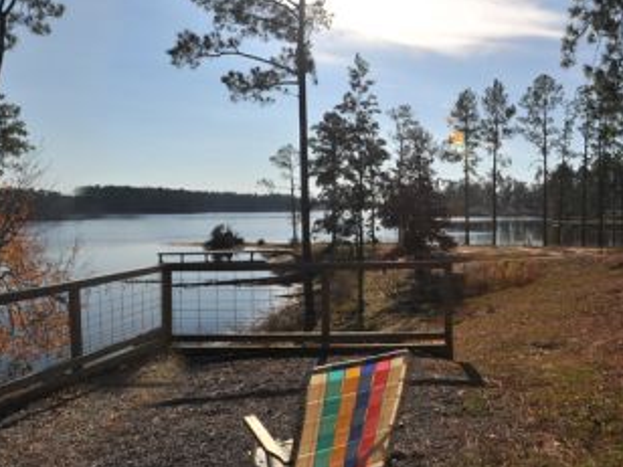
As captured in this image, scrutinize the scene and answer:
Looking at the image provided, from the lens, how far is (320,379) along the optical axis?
10.4 ft

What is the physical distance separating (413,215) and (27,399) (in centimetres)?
2681

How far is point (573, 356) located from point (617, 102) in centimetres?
991

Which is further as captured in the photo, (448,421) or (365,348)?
(365,348)

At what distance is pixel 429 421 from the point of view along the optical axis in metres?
5.99

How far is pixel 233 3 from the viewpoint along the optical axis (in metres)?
17.0

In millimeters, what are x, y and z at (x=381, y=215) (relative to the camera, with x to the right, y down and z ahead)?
(3409, -906, 34934)

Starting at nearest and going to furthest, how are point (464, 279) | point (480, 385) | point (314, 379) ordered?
1. point (314, 379)
2. point (480, 385)
3. point (464, 279)

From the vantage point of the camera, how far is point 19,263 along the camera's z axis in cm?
2032

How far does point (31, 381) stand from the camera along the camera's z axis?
271 inches

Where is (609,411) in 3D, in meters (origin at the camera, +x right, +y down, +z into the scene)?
(2.48, 1.48, 6.02)

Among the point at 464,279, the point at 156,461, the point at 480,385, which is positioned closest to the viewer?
the point at 156,461

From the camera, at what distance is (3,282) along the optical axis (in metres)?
20.1

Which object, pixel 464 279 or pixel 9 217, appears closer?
pixel 9 217

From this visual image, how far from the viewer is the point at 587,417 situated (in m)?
5.89

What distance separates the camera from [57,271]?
2183 centimetres

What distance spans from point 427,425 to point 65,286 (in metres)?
3.93

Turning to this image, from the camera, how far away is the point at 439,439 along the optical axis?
5.51 m

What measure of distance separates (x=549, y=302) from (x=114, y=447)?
41.4ft

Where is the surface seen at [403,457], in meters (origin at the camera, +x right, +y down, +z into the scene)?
(0.65, 1.60, 5.13)

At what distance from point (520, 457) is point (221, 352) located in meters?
4.69

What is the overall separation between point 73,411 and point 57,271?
16288 mm

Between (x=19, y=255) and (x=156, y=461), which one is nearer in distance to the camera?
(x=156, y=461)
